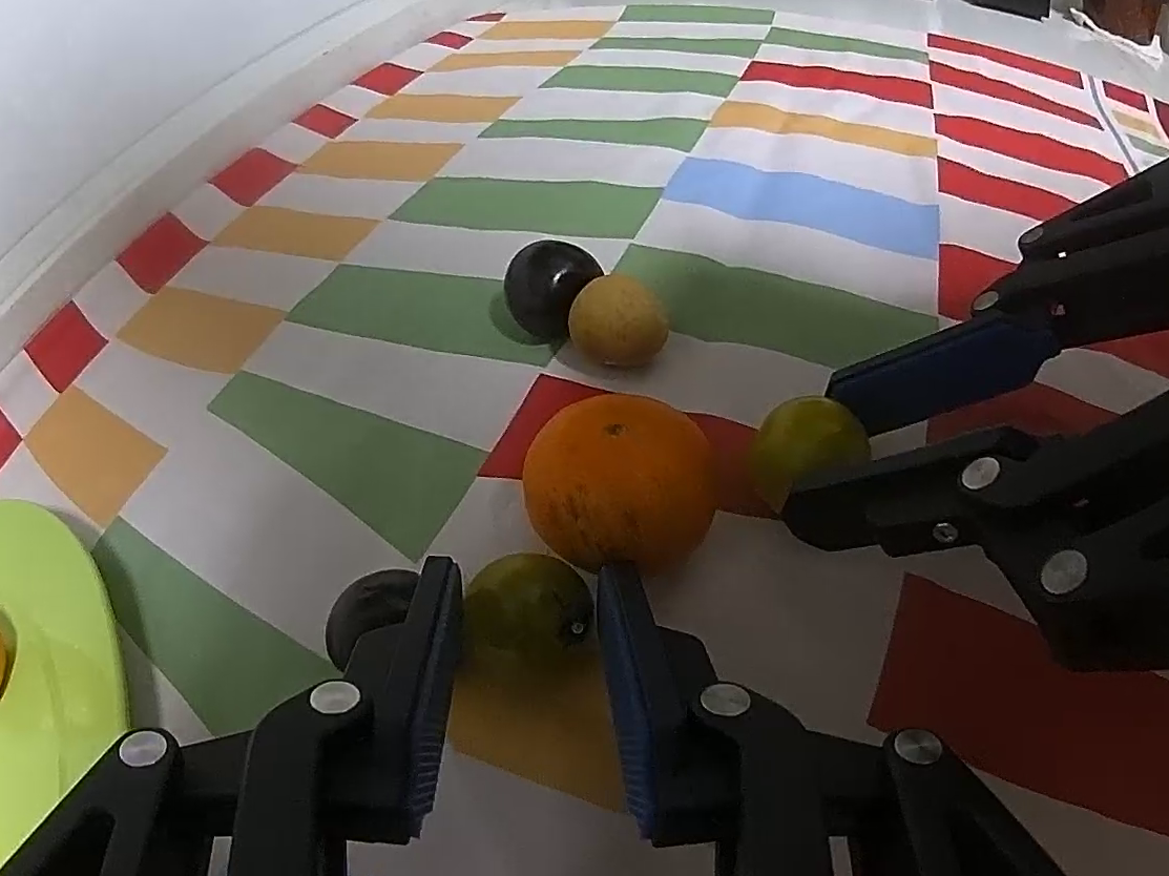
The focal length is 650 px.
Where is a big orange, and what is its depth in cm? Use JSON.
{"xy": [620, 472], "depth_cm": 12.1}
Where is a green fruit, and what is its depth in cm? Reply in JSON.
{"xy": [807, 434], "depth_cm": 13.1}
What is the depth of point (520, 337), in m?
0.203
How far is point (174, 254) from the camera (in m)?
0.305
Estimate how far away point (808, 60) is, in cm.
32.0
